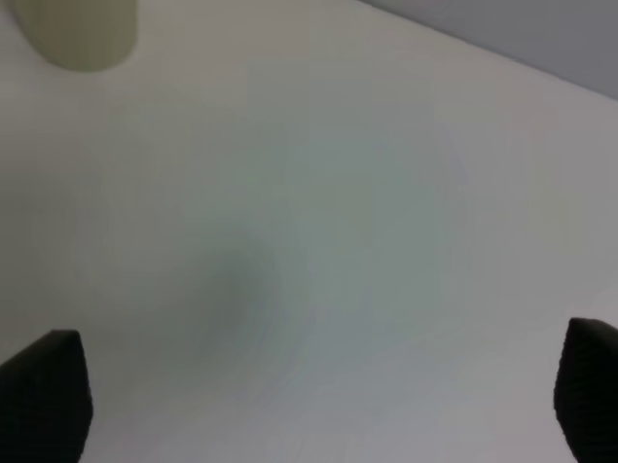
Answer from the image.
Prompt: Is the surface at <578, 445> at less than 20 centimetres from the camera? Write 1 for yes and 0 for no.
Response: 1

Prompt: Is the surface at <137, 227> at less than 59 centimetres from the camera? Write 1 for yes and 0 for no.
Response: 1

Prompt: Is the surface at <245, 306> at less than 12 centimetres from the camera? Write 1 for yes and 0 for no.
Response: 0

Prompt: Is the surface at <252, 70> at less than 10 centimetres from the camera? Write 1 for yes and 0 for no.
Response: 0

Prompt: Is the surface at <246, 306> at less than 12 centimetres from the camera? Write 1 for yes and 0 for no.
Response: 0

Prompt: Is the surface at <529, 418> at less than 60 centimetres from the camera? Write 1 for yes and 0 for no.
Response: 1

